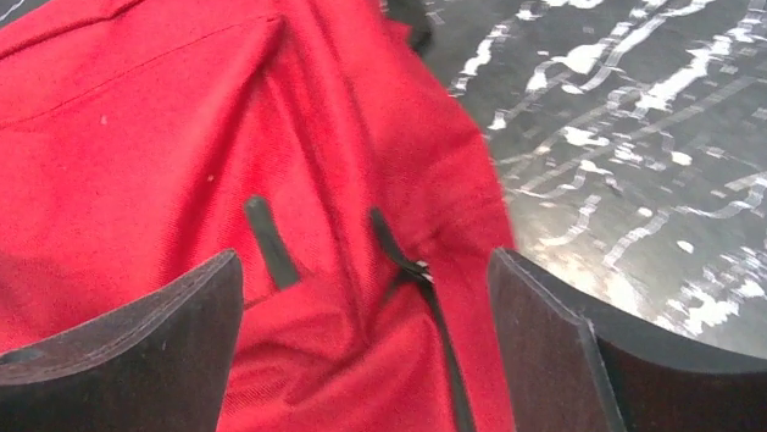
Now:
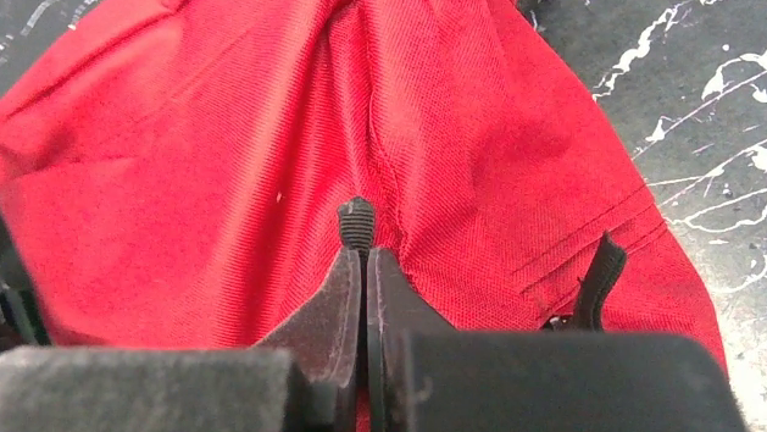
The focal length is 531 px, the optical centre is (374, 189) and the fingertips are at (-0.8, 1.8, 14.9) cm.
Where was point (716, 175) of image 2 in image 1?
[542, 152]
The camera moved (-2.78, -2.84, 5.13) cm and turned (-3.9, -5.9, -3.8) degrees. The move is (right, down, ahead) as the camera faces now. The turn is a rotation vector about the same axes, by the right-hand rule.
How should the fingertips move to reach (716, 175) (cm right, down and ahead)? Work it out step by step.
Same point in image 1: (542, 152)
Lens distortion: small
Corrected for the turn = (542, 152) rotated by (3.9, 5.9, 3.8) degrees = (609, 127)
Disparity in x = 609 − 716 = -107 px
Pixels from centre = 609 − 374 = 235 px
Depth = (focal length × move right − pixels from centre × move ahead) ÷ disparity = (531 × (-2.78) − 235 × 5.13) ÷ (-107) = (-1476.18 − 1205.55) ÷ (-107) = -2681.73 ÷ (-107) = 25.1 cm
Right of the camera ≈ 16.4 cm
Down from the camera ≈ -0.7 cm
From the fingertips = (right, down, depth) − fingertips = (16.4, -0.7, 25.1) − (-0.8, 1.8, 14.9) = (17.2, -2.5, 10.2) cm
Would closing now pinch that exact spot? no
